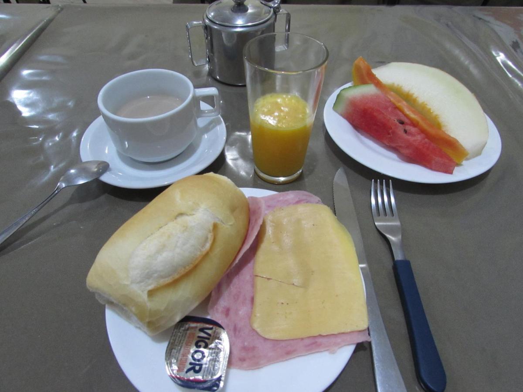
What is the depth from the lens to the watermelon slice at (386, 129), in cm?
43.2
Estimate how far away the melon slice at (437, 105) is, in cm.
45.4
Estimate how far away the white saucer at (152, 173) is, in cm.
40.2
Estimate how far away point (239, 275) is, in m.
0.29
